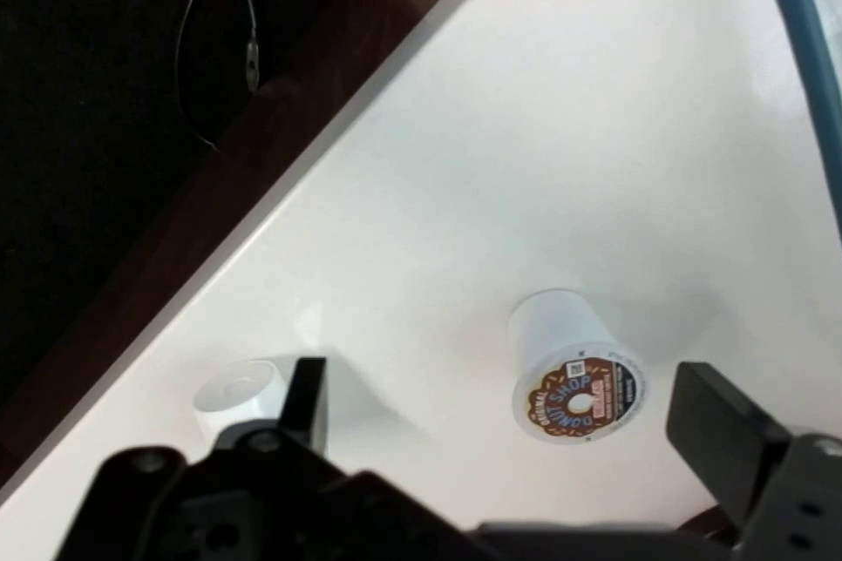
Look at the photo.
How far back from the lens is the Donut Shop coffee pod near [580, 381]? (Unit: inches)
8.9 inches.

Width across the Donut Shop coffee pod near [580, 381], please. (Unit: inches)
1.6 inches.

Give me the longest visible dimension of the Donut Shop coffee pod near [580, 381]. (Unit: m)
0.059 metres.

